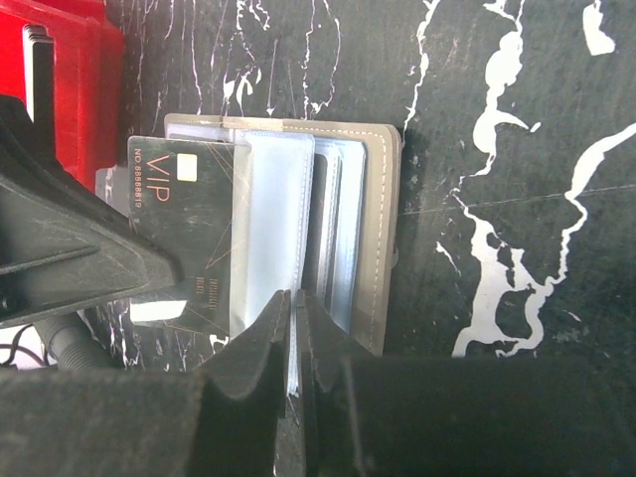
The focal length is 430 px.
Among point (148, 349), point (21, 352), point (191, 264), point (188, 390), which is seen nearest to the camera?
point (188, 390)

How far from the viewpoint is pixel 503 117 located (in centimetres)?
11.0

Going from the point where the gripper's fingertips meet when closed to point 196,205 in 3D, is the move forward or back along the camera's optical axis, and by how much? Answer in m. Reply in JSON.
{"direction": "forward", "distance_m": 0.033}

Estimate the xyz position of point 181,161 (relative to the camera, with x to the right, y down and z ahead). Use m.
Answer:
(-0.057, -0.032, 0.177)

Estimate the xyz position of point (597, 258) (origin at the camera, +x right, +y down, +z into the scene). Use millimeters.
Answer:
(63, 5, 99)

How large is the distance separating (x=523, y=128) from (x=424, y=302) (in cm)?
5.7

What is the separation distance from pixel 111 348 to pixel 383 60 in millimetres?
401

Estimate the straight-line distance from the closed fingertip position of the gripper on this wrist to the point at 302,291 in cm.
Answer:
0.5

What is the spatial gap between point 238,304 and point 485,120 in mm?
122

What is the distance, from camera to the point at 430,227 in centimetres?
13.0

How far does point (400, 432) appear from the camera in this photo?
0.034 m

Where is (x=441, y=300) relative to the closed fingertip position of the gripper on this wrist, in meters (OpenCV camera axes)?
(0.046, -0.002, -0.018)

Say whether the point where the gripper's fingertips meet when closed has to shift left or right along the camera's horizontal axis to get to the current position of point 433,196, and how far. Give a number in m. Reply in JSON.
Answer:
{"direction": "right", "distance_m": 0.043}

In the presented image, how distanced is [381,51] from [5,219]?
164 millimetres

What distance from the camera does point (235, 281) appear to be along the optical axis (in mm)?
186

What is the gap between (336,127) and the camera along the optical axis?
14.8cm

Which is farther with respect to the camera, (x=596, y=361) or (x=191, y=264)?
(x=191, y=264)

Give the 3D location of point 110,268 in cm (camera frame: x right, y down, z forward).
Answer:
(-8.9, 1.3, 18.0)

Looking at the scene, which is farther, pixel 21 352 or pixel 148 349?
pixel 21 352

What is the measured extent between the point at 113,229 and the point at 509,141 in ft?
0.501

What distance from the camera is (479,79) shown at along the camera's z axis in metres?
0.113

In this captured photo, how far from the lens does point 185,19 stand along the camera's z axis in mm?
218

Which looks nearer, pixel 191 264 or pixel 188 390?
pixel 188 390

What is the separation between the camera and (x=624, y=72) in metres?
0.091

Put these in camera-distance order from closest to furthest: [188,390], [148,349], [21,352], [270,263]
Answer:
[188,390] < [270,263] < [148,349] < [21,352]

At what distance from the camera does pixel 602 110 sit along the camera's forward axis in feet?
0.310

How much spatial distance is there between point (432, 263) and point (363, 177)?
1.34 inches
